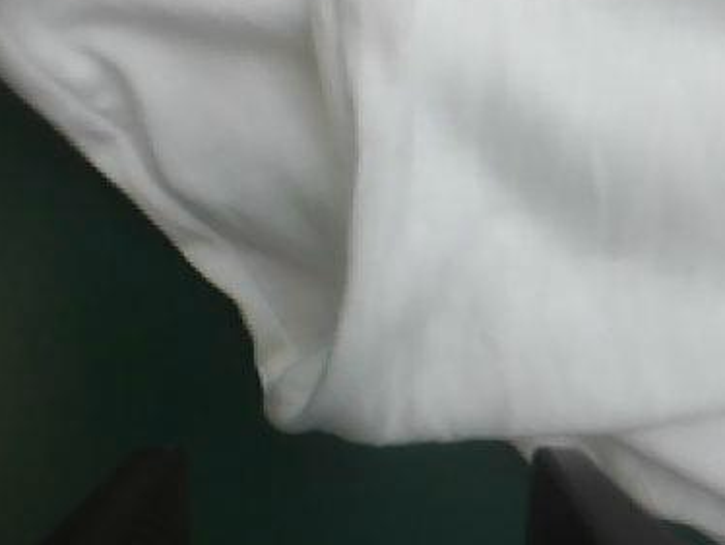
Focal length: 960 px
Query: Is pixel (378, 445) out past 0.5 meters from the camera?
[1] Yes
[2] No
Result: 2
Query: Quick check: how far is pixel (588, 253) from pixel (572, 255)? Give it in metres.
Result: 0.003 meters
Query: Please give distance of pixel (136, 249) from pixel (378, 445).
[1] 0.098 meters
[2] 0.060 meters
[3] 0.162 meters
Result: 2
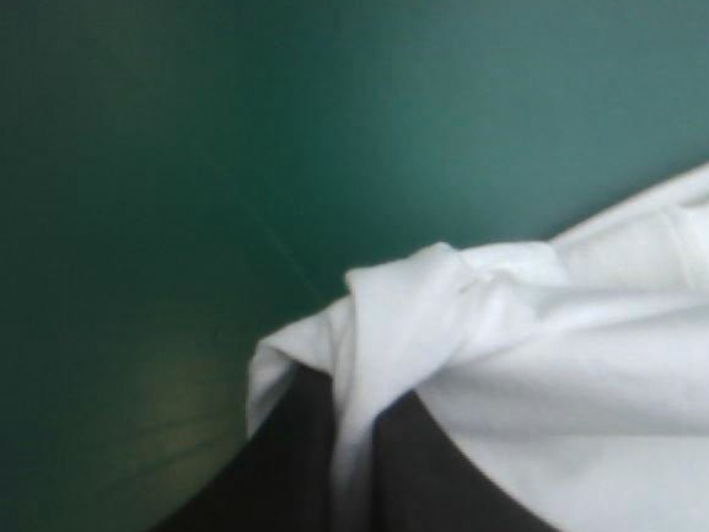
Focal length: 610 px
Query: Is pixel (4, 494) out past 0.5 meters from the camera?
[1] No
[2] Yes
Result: 1
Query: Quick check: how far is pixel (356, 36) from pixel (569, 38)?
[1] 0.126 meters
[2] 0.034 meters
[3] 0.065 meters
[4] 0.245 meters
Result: 3
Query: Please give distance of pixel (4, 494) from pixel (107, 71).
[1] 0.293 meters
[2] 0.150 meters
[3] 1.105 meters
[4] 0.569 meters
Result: 2
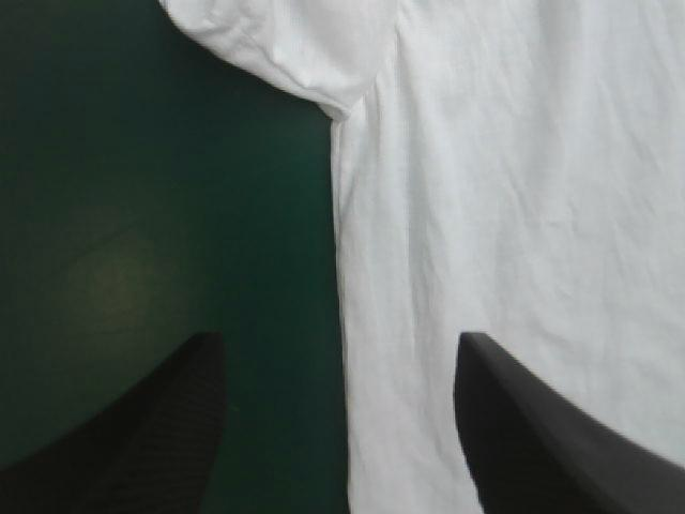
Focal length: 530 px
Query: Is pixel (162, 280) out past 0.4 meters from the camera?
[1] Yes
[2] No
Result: 2
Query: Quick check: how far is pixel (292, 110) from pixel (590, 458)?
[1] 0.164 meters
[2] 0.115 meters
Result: 1
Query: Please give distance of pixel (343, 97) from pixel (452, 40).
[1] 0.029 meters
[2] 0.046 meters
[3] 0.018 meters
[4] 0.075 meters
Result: 2
